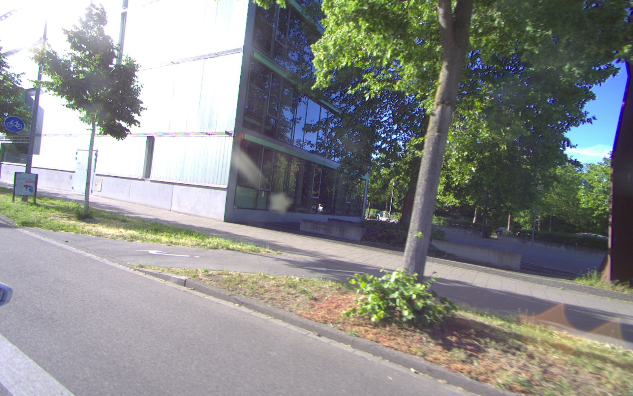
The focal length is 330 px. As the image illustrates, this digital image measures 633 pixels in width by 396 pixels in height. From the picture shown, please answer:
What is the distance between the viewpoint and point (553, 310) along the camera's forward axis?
6.27 m

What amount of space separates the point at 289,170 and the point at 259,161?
241 centimetres

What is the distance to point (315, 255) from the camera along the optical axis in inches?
352

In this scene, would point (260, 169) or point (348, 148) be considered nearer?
point (348, 148)

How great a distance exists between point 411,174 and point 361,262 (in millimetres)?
8054

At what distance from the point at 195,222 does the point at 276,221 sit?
518cm

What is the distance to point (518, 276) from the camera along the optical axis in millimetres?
9580

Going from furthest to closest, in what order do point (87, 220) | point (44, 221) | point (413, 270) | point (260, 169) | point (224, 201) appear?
point (260, 169) > point (224, 201) > point (87, 220) > point (44, 221) > point (413, 270)

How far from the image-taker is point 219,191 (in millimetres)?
14548

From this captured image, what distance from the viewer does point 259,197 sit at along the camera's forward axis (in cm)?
1648

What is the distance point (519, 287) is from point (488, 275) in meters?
1.03

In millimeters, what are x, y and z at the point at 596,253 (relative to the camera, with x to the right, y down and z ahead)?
(19773, 3182, 23079)

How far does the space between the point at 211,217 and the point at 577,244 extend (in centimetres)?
2716

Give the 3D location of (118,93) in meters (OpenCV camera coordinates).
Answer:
(-5.99, -3.26, 9.75)

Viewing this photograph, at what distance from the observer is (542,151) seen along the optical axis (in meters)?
13.4

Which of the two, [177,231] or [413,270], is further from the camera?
[177,231]

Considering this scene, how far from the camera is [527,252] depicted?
20.4 m

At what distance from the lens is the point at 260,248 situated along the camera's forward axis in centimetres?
920

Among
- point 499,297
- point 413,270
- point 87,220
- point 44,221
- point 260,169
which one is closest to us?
point 413,270

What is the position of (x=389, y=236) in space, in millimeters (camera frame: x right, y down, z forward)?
(2964, 1184, 13553)

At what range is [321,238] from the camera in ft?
42.2

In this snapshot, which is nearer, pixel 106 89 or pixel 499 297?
pixel 499 297

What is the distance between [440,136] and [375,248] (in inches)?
296
